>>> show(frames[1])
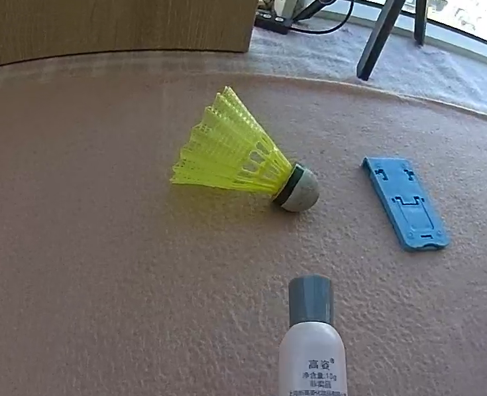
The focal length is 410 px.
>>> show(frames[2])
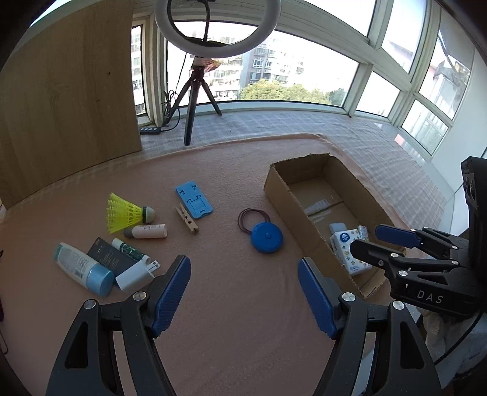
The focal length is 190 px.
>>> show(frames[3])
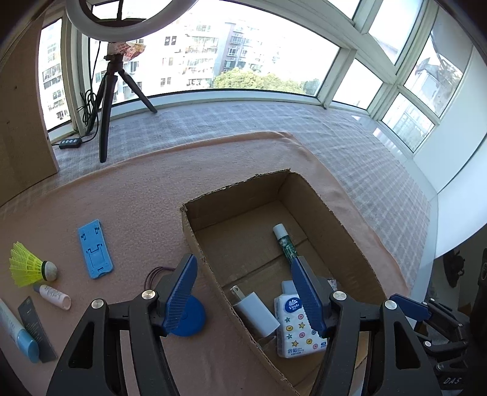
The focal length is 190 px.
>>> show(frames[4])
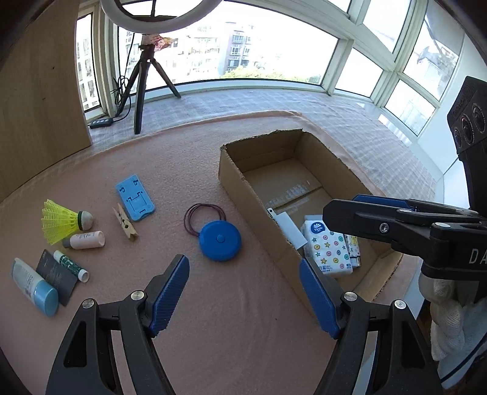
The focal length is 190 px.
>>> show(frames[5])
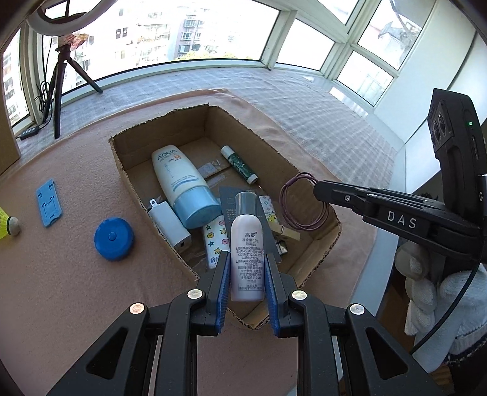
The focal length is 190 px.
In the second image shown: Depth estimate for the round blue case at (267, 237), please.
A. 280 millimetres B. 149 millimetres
A.
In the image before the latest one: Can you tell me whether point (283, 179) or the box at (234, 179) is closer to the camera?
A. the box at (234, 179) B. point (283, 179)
A.
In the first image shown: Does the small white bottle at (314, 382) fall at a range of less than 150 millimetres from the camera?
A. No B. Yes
B.
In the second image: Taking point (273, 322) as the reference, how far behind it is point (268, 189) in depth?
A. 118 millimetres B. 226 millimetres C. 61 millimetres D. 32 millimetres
A.
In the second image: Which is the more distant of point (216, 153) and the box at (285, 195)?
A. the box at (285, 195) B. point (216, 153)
B.
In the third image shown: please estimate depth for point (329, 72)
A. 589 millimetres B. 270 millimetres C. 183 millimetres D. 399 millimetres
A.
